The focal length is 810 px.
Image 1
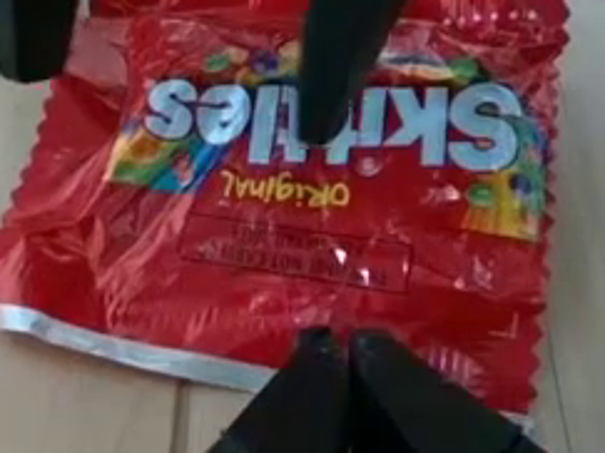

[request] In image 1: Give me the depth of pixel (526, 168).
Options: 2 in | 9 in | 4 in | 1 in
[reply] 4 in
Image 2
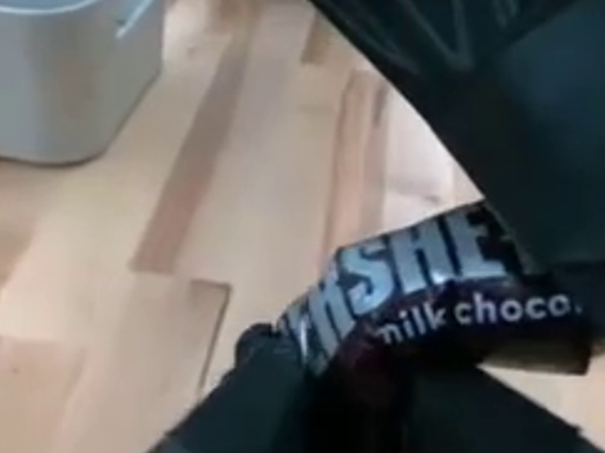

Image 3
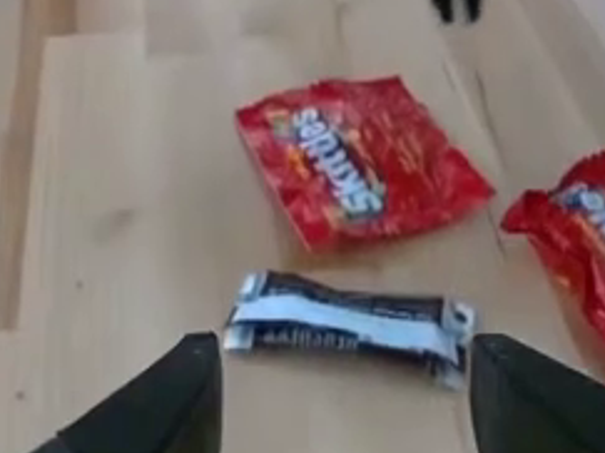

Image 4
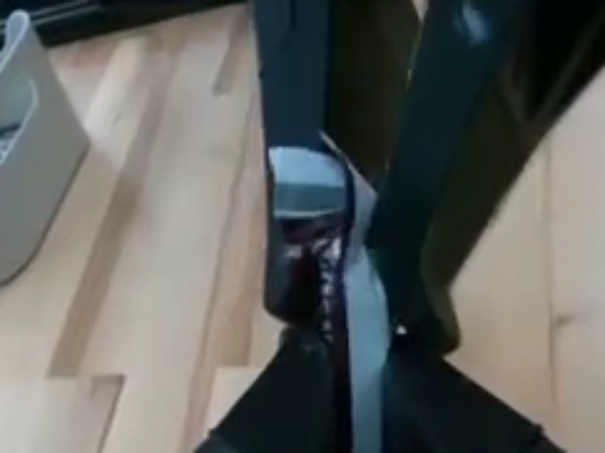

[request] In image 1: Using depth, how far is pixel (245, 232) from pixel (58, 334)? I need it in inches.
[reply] 1 in.
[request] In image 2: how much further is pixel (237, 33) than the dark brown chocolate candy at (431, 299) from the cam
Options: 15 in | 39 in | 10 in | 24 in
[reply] 15 in
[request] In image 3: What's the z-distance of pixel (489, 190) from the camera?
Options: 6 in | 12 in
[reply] 12 in
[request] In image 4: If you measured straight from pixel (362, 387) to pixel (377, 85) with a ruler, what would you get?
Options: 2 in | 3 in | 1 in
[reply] 2 in
